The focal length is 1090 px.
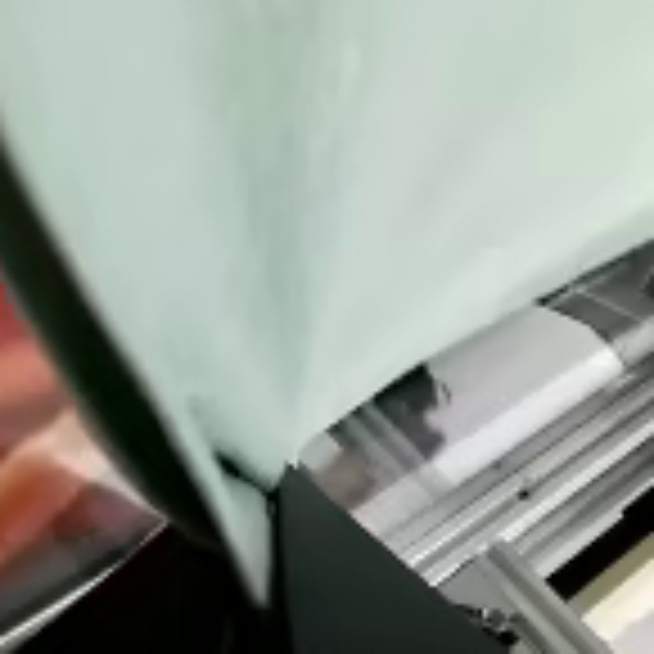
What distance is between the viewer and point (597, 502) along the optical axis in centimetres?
67.3

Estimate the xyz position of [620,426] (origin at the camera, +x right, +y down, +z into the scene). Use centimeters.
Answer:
(14.4, 4.9, 54.2)

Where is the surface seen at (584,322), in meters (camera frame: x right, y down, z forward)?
(0.100, -0.002, 0.429)

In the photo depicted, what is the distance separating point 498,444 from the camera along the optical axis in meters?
0.445

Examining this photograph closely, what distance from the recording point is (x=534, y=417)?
452 mm

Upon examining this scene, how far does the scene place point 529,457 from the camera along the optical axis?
0.500 metres

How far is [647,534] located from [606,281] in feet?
1.570

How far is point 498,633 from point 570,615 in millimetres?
33

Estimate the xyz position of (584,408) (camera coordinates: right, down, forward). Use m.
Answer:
(0.116, 0.037, 0.499)

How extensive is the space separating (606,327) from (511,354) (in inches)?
2.40

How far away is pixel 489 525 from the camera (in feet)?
1.650

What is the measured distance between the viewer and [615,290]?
436mm

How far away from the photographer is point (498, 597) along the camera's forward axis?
492 millimetres

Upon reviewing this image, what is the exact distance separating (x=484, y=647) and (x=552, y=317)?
0.316 m

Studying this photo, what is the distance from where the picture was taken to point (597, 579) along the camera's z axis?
83.0 centimetres

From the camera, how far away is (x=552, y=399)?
0.450 m

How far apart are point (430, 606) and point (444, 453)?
294 millimetres

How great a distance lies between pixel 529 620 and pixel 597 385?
0.108 m
